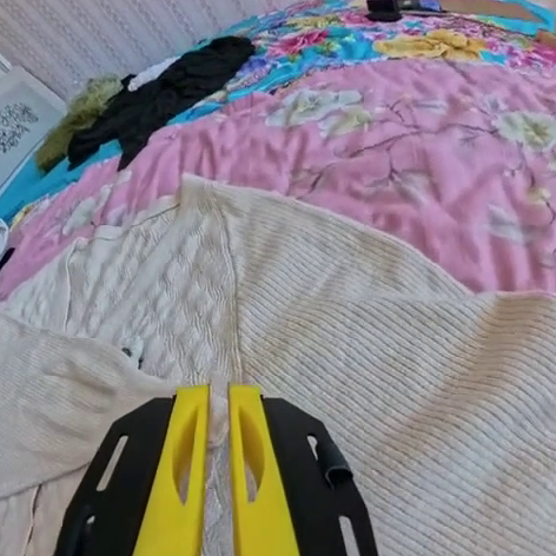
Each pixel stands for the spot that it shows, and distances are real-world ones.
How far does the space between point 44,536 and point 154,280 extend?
352mm

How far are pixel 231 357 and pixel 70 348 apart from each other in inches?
10.75

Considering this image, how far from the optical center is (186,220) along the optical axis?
47.8cm

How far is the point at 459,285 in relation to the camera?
0.27 meters

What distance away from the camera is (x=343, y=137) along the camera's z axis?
0.46 metres

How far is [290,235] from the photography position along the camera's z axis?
363 millimetres

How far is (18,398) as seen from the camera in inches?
15.07

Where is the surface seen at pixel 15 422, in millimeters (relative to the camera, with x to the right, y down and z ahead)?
(-387, 187, 355)

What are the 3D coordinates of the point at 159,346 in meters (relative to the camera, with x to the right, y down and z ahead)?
(-0.127, 0.070, 0.337)

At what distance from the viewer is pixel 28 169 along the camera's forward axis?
1.46 metres

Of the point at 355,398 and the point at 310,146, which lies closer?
the point at 355,398

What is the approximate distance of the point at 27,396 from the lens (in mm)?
378

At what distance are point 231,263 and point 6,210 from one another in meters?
1.49

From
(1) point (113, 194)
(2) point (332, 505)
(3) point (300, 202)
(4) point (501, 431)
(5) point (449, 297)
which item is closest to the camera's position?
(2) point (332, 505)

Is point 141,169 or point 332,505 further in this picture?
point 141,169

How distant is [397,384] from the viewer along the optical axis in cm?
21.9

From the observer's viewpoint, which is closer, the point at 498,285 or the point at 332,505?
the point at 332,505

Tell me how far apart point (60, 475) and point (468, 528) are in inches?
15.66

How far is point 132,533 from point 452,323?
0.25m

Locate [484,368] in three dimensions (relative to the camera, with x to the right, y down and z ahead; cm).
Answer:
(14.4, 5.0, 20.3)

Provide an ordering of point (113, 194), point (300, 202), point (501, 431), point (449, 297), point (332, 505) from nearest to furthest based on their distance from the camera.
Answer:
point (332, 505)
point (501, 431)
point (449, 297)
point (300, 202)
point (113, 194)

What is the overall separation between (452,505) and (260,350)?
0.623 ft

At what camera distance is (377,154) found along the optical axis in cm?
41.5
